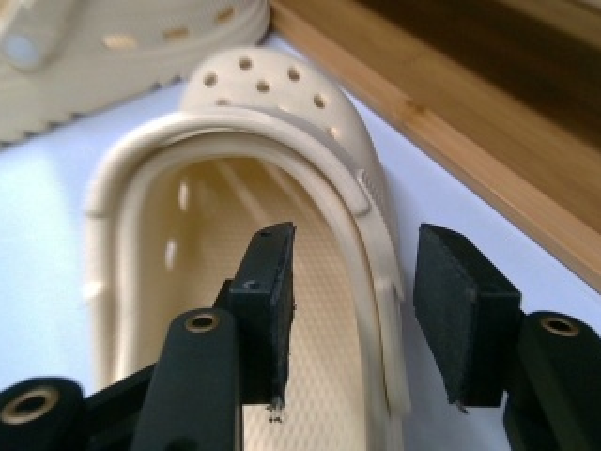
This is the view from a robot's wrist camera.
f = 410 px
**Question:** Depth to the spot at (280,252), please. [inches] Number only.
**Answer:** 3.5

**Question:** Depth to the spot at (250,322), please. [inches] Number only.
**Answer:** 2.9

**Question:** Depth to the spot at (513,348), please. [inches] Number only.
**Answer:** 2.7

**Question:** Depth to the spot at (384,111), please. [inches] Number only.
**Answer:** 10.1

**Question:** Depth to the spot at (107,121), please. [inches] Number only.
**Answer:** 11.2

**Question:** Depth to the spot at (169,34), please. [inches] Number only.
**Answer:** 11.1

